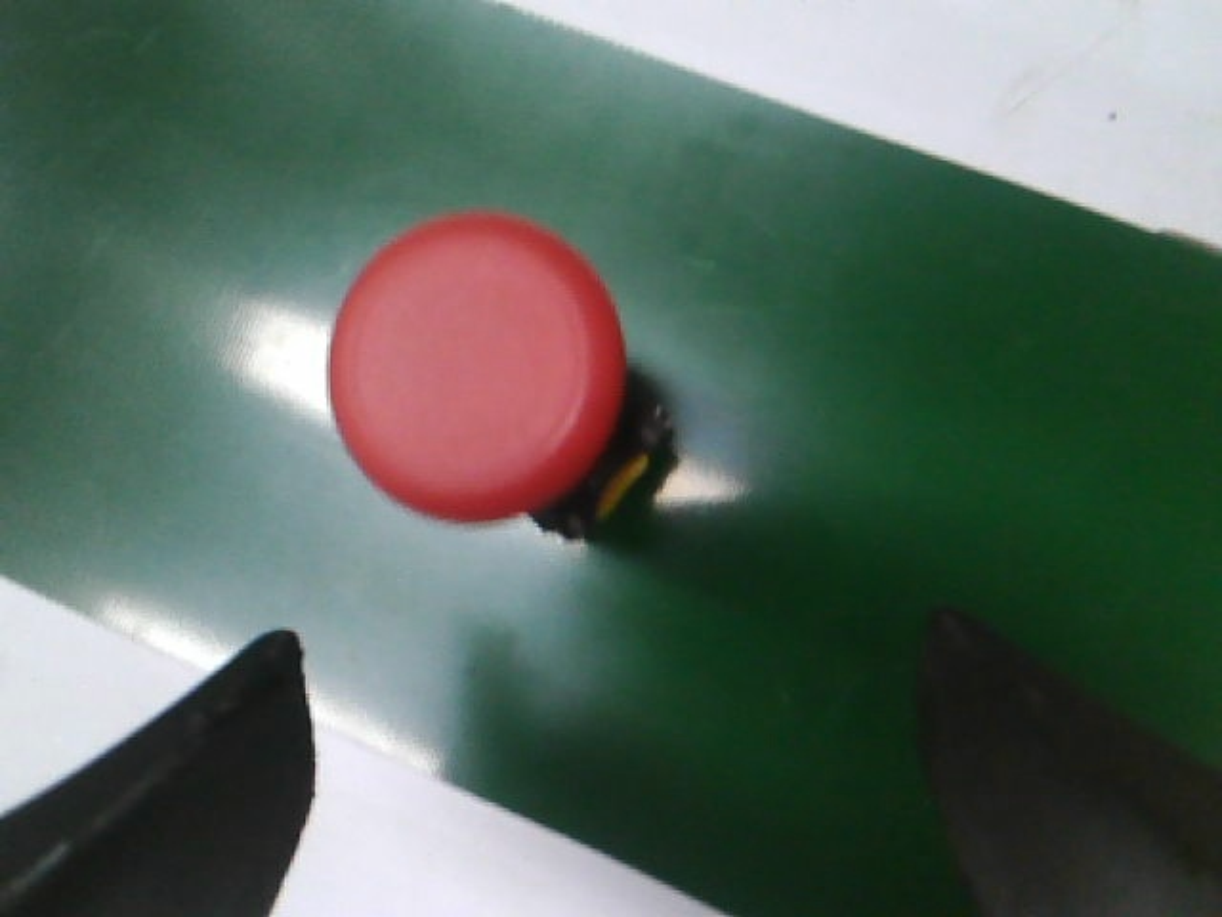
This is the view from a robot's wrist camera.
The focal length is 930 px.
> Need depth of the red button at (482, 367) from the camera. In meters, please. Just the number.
0.118
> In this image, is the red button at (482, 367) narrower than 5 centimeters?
Yes
